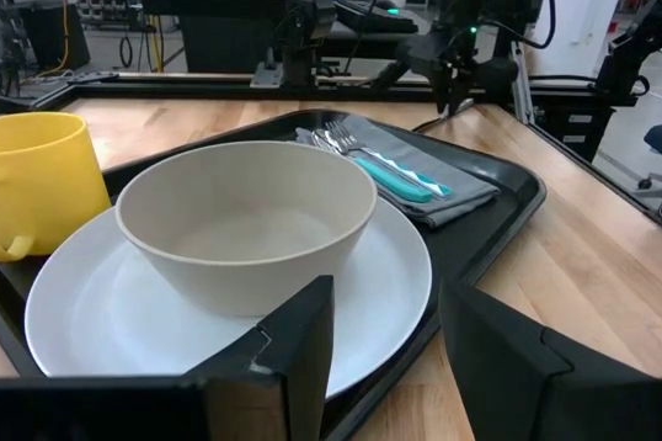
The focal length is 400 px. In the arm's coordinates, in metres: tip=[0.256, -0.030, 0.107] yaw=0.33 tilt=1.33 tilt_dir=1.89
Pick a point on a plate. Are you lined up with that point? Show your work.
Plate: pixel (102, 355)
Where the gripper would land if lowered vertically: below the image
Offset right in the image ≈ -0.146 m
Offset up in the image ≈ 0.064 m
Image right, in the arm's axes = (cos(yaw), sin(yaw)) = (cos(0.33), sin(0.33)) = (0.946, 0.324)
Image up, in the arm's axes = (-sin(yaw), cos(yaw)) = (-0.324, 0.946)
Move = offset right * image right + offset up * image up = -0.146 * (0.946, 0.324) + 0.064 * (-0.324, 0.946) = (-0.159, 0.013) m
New position = tip + move = (0.256, -0.030) + (-0.159, 0.013) = (0.097, -0.017) m
Distance to move = sqrt((-0.159)^2 + 0.013^2) = 0.160 m
Lined up (within 0.02 m)? 0.160 >= 0.02, so no
